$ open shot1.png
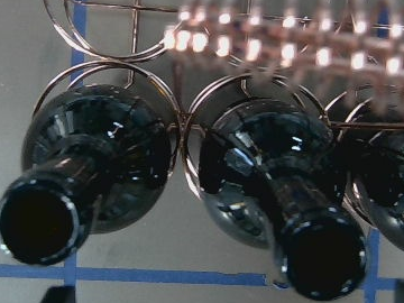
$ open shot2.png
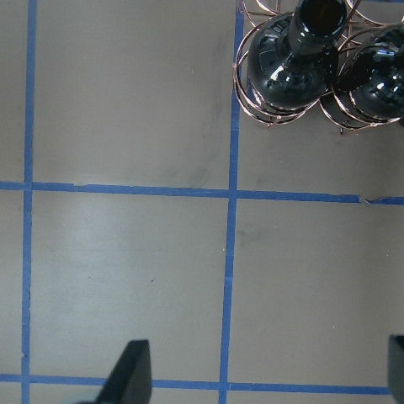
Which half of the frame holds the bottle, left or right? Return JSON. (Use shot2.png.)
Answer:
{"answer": "right"}
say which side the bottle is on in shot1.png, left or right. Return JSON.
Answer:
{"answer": "left"}
